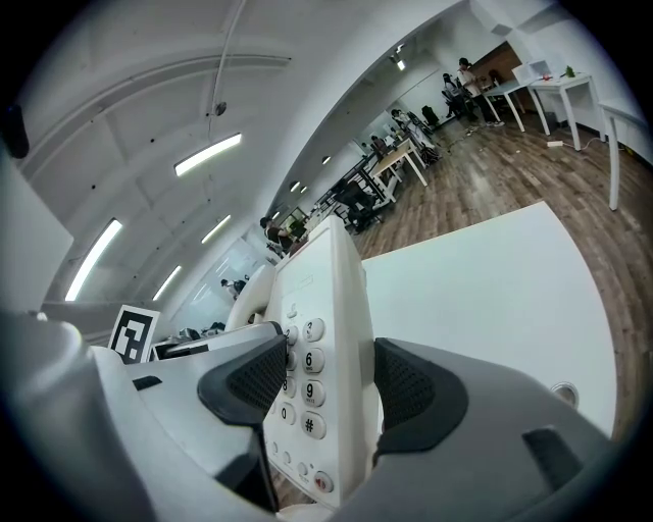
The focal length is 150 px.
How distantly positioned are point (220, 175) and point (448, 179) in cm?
509.5

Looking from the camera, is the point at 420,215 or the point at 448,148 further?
the point at 448,148

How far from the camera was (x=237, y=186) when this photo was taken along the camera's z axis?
438.1cm

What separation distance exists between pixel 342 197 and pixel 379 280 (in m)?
2.228

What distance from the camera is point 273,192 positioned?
14.035ft

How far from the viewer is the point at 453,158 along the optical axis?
2.148 meters

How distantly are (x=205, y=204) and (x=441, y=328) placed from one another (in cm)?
573.9

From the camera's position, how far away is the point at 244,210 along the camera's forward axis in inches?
204.14

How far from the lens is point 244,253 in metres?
5.149

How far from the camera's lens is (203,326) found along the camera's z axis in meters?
4.170

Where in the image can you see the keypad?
[304, 388]

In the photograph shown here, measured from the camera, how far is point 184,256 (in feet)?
12.908

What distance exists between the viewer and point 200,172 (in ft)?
8.852

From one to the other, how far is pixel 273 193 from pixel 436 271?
15.965ft

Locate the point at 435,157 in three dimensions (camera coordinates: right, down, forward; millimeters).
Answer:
(2374, -2328, 2618)

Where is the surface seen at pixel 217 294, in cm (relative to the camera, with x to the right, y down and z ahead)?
(-372.8, 107.2, 455.1)

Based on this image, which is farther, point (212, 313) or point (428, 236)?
point (212, 313)

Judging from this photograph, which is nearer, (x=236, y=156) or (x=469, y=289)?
(x=469, y=289)
